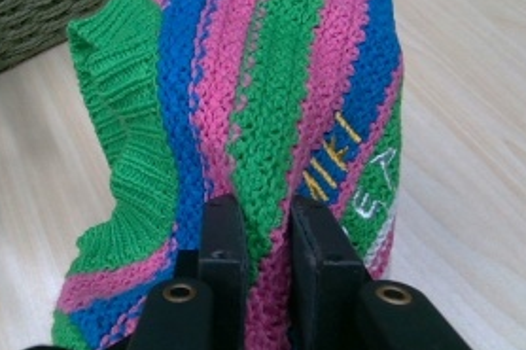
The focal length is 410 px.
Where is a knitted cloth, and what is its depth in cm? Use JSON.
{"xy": [239, 61], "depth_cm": 11.0}
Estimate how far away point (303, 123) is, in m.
0.10
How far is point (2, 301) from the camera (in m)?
0.25
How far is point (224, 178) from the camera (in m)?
0.10
